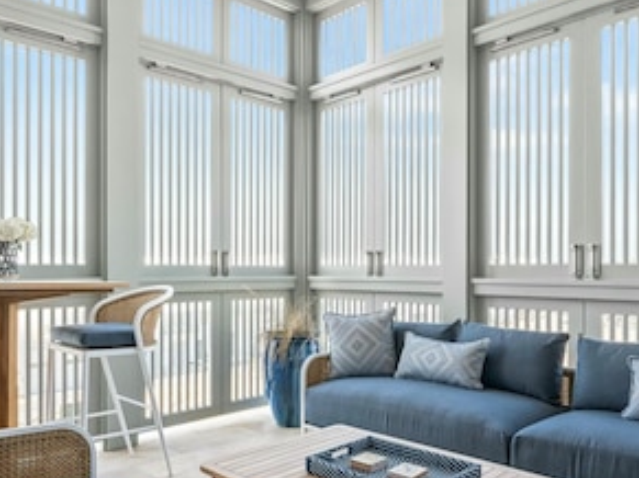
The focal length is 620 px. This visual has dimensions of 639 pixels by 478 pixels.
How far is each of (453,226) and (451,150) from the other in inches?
20.3

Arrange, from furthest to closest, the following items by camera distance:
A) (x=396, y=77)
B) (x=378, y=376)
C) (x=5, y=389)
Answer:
(x=396, y=77), (x=378, y=376), (x=5, y=389)

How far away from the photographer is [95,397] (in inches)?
158

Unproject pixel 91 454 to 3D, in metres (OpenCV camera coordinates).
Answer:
(-0.74, 0.71, 2.00)

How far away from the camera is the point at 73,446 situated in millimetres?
2006

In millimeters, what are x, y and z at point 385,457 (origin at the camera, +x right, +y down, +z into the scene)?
(247, 814, 2243)

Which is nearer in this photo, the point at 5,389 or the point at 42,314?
the point at 5,389

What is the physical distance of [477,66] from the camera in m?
4.10

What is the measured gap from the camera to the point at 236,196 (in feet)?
16.0

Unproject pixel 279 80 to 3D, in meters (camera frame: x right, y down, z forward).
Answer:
(-0.32, -1.30, 5.16)

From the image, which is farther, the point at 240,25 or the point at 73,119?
the point at 240,25

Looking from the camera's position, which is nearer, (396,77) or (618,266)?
(618,266)

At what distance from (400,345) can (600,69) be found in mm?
1991

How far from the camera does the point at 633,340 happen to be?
10.6ft

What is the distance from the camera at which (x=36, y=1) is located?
392 centimetres

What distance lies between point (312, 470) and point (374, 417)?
115 cm

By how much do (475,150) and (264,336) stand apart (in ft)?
6.79

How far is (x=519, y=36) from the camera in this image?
3.85m

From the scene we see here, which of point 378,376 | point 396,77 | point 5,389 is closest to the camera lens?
point 5,389

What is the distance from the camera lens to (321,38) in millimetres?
5287

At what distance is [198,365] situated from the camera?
454 cm

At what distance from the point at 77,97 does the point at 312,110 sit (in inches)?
76.5

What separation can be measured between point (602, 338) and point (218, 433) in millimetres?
2580
